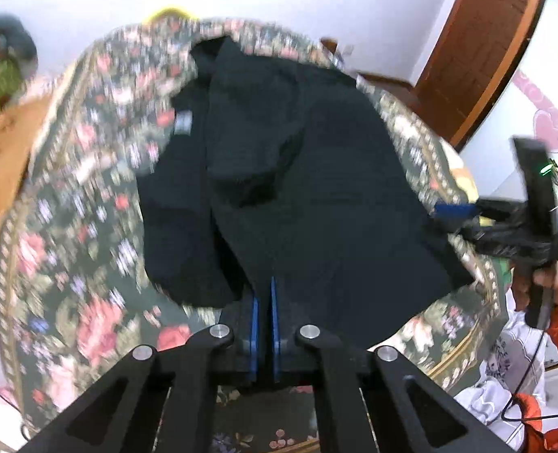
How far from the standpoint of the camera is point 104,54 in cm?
41.0

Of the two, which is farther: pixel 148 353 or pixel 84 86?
pixel 84 86

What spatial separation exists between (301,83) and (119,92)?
40.5cm

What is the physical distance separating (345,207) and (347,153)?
8.8 cm

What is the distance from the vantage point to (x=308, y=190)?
22.6 centimetres

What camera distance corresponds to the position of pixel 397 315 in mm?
175

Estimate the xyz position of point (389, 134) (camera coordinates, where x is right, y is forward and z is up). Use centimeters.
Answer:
(17.2, 34.1, 14.1)

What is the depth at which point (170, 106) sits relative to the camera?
0.299 m

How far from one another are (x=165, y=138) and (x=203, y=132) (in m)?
0.053

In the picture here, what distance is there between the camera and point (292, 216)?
20.5cm

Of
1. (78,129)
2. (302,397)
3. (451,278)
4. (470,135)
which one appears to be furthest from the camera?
(470,135)

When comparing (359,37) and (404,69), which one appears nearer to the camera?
(359,37)

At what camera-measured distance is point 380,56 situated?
1605 millimetres

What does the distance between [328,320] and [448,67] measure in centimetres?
240.1

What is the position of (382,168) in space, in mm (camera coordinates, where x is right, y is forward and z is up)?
(132, 290, 73)

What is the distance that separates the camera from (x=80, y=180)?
9.53 inches

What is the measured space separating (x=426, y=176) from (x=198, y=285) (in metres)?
0.390

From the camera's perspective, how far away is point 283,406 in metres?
0.124

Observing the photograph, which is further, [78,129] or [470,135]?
[470,135]

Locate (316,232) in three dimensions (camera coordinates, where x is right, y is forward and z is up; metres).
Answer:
(0.030, 0.201, -0.005)

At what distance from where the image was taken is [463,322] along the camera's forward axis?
0.180 meters

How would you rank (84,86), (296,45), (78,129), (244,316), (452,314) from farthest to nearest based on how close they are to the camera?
(296,45), (84,86), (78,129), (452,314), (244,316)
